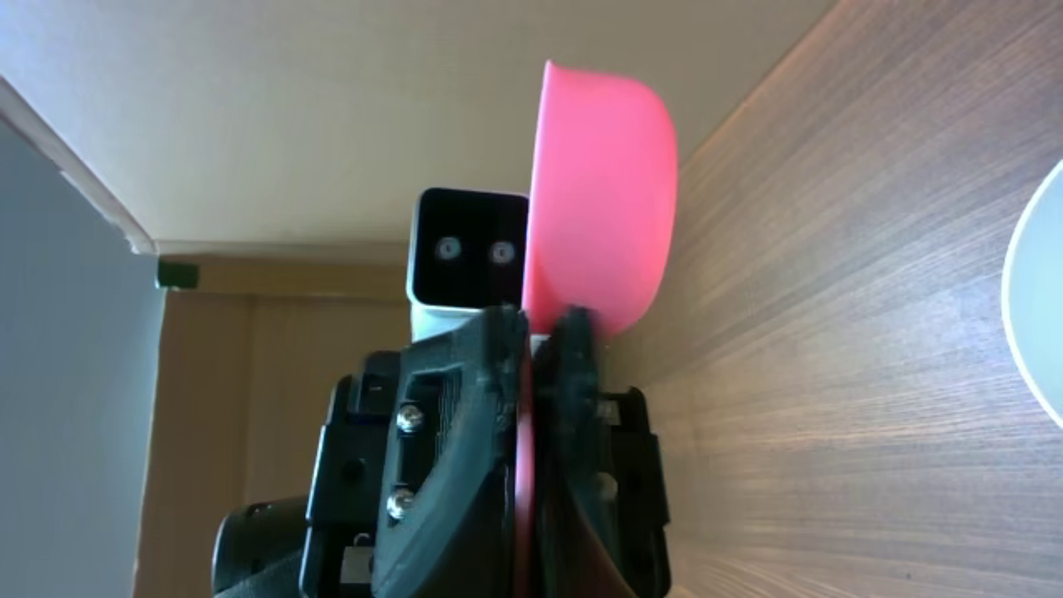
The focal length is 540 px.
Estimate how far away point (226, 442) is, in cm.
83.3
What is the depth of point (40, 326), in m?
0.685
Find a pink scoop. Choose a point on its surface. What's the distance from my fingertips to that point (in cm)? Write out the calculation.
Where the fingertips would meet: pixel (524, 496), depth ≈ 9.5 cm
Pink scoop: pixel (607, 163), depth ≈ 11.5 cm
Forward = object depth − fingertip depth = 11.5 − 9.5 = 2.0 cm
Right of the fingertips ≈ 1.8 cm
Down from the fingertips ≈ -6.4 cm
Total distance = √(forward² + right² + down²) = √(2.0² + 1.8² + (-6.4)²) = 6.9 cm
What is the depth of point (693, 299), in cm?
70.4
